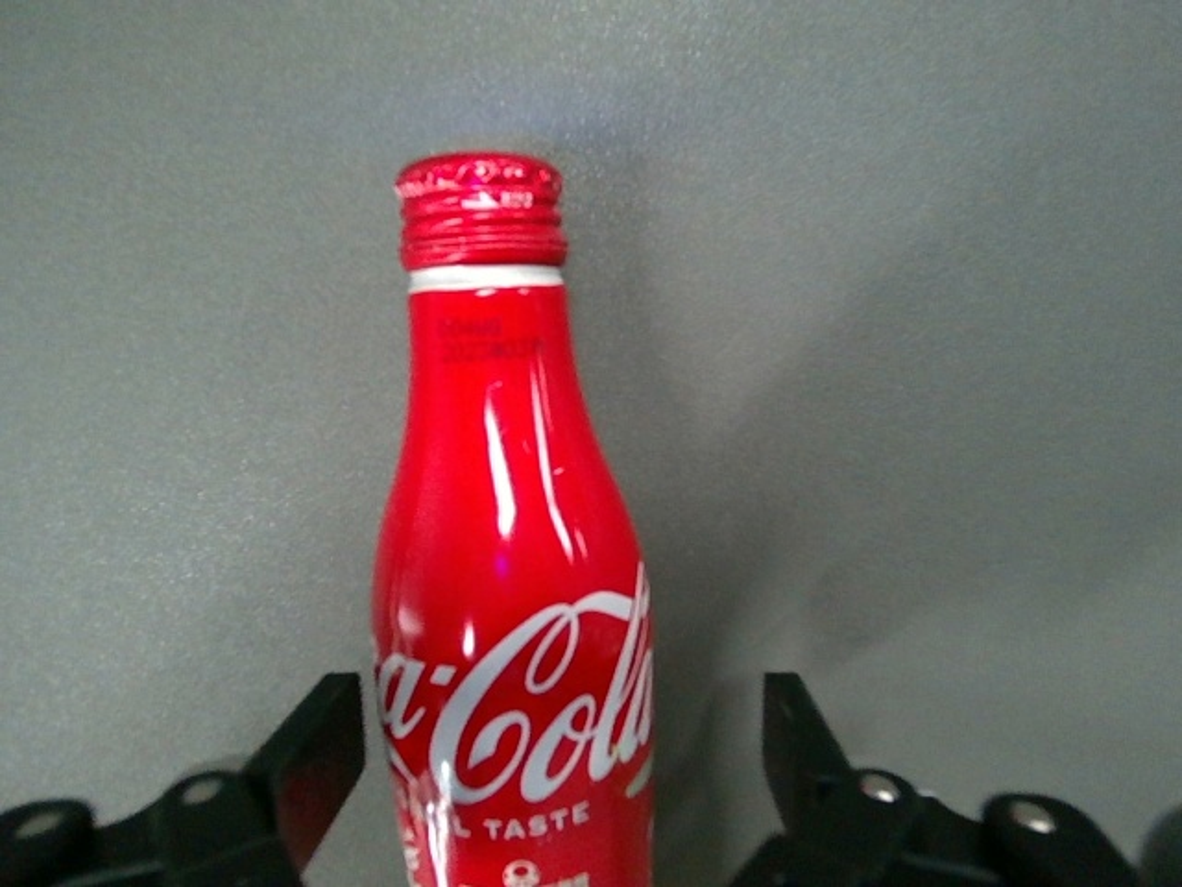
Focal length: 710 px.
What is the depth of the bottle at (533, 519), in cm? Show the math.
True size ≈ 4.3 cm
Opposite edges: (383, 519), (628, 519)
Size in pixels = 628 - 383 = 245 px
Distance = focal length * true size / size in pixels = 710 * 4.3 / 245 = 12.5 cm
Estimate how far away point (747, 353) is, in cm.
15.3
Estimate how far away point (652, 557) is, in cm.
16.0
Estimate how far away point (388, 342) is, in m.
0.150
